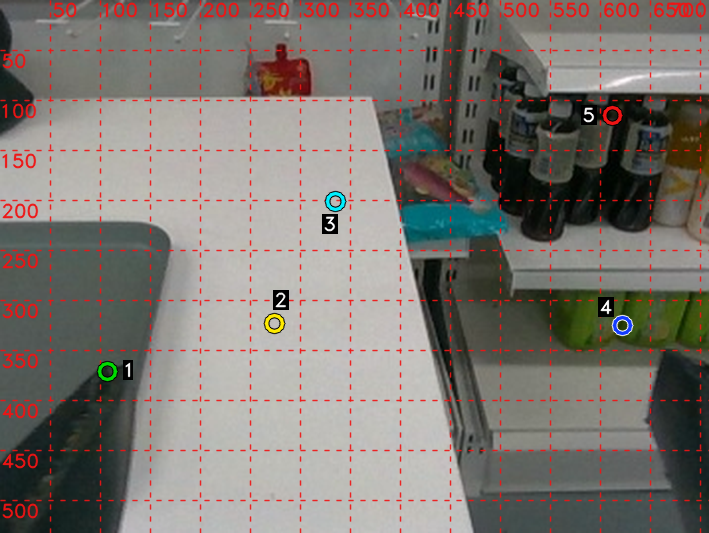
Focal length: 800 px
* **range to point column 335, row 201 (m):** 0.651
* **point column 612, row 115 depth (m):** 1.115
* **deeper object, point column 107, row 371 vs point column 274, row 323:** point column 274, row 323
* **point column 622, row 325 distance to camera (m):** 1.346
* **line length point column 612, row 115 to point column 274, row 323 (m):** 0.768
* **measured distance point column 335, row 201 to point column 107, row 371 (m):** 0.560
